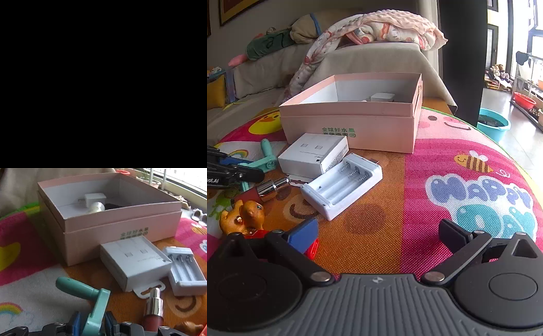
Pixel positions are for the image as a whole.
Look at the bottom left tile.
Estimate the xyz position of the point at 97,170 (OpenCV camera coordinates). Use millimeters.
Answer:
(-14, -221, 434)

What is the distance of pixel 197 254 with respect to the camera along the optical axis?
0.840 ft

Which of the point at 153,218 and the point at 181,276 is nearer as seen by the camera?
the point at 181,276

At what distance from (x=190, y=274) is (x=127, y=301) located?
0.097 meters

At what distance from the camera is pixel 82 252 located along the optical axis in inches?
8.50

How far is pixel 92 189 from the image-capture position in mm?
376

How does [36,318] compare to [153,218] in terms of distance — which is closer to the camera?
[36,318]

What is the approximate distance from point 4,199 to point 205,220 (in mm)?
1809

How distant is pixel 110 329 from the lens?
101 millimetres

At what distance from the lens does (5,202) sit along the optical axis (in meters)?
0.330

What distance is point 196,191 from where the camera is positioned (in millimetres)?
1863

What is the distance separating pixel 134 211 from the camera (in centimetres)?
22.0

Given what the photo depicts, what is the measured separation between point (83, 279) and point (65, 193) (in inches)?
8.77

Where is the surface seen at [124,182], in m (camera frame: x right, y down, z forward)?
(0.049, -0.159, 0.374)

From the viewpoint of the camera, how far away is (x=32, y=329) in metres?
0.145

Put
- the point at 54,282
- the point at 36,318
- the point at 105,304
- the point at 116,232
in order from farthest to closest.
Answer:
the point at 116,232 → the point at 54,282 → the point at 36,318 → the point at 105,304

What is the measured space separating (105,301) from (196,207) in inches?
83.56

